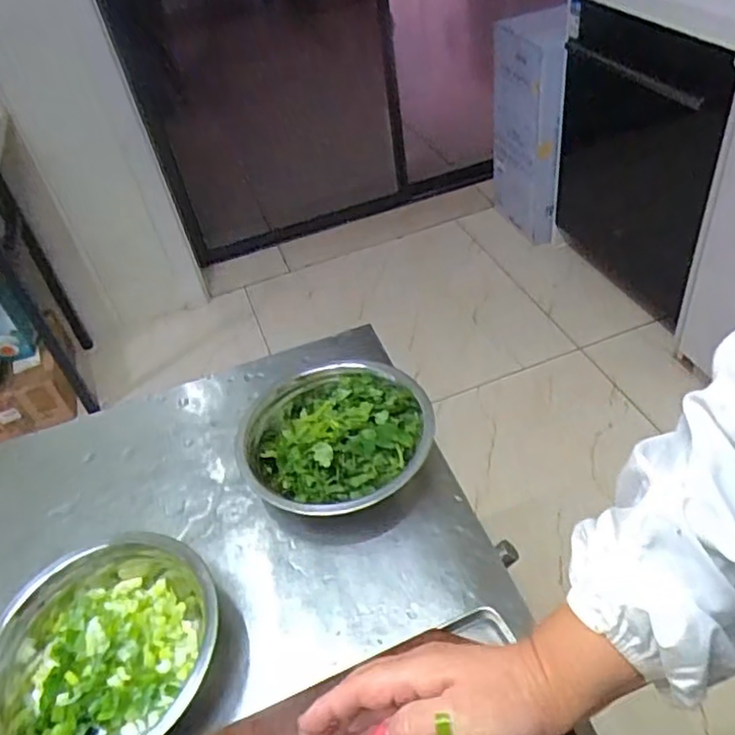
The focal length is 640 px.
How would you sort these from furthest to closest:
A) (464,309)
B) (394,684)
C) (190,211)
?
(190,211), (464,309), (394,684)

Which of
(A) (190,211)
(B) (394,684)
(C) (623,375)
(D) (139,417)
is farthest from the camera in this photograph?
(A) (190,211)

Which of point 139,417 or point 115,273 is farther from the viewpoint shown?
point 115,273

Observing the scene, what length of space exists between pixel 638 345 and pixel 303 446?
4.620ft

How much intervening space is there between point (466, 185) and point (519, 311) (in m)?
0.730

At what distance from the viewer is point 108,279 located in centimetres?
199.8

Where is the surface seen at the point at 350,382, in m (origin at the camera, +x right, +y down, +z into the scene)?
(-0.016, 0.014, 0.610)

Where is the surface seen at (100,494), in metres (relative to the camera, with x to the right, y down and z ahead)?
(-0.258, 0.123, 0.621)

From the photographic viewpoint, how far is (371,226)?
7.503 ft

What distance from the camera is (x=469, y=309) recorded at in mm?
1930

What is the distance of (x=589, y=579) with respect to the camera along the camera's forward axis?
34.9cm

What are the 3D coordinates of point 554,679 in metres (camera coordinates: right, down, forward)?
(0.097, 0.163, 0.335)

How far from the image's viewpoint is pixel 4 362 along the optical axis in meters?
1.800

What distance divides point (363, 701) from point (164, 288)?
188.8cm

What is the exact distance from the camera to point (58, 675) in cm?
46.9

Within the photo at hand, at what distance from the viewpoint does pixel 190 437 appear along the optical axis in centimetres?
65.8

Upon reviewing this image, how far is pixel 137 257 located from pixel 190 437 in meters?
1.534

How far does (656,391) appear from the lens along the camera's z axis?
1.627m

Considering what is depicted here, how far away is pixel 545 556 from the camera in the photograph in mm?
1396

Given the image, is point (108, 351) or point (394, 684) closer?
point (394, 684)

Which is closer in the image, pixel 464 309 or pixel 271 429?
pixel 271 429

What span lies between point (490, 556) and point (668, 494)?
0.727 ft

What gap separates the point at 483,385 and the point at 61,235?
50.32 inches
